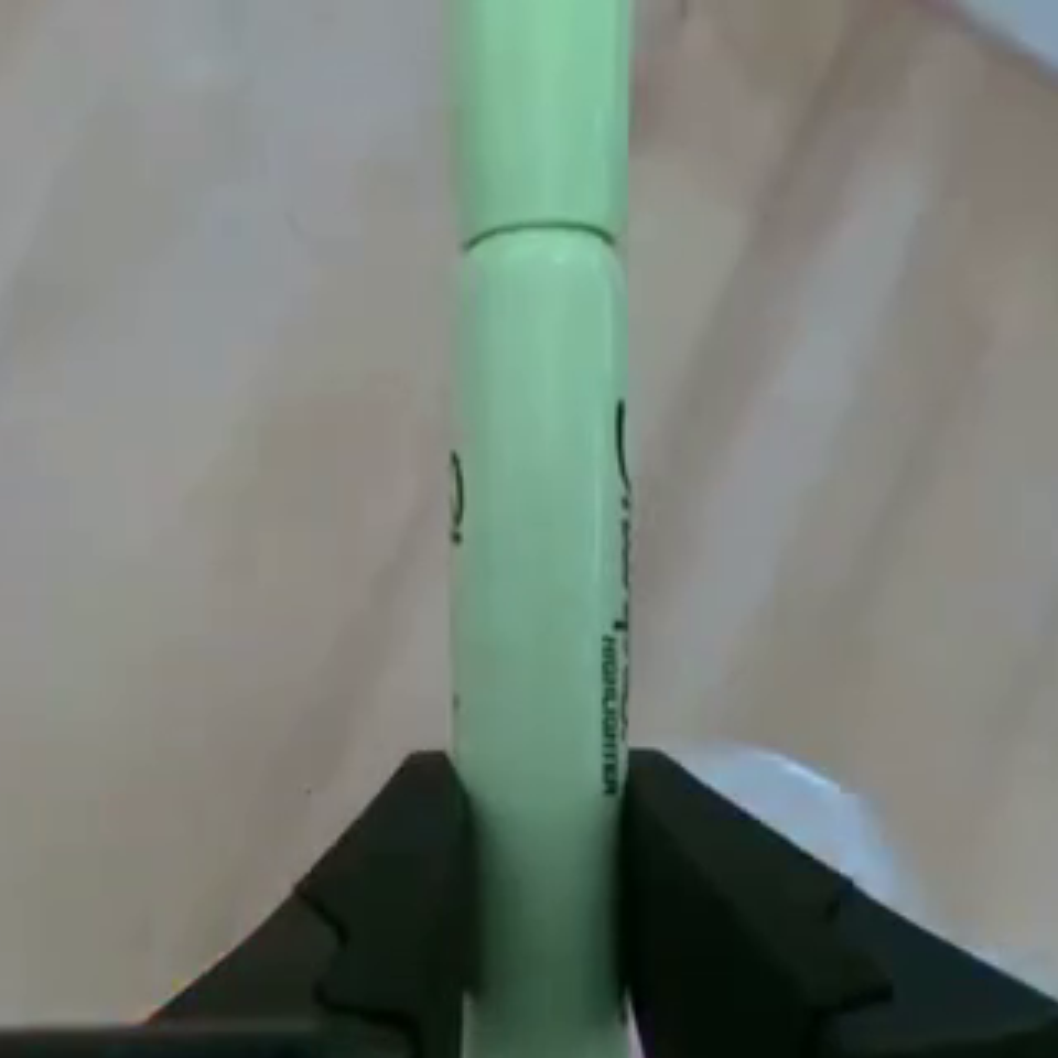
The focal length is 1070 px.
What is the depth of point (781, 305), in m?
0.30
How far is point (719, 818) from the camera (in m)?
0.09
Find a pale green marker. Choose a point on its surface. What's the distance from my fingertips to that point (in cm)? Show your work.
Where the fingertips would meet: at (525, 793), depth ≈ 11.0 cm
Pale green marker: at (540, 431), depth ≈ 9.4 cm
Forward = object depth - fingertip depth = 9.4 - 11.0 = -1.6 cm
Right of the fingertips ≈ 0.0 cm
Down from the fingertips ≈ -3.4 cm
Total distance = sqrt(forward^2 + right^2 + down^2) = sqrt((-1.6)^2 + 0.0^2 + (-3.4)^2) = 3.8 cm
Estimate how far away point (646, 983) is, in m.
0.09
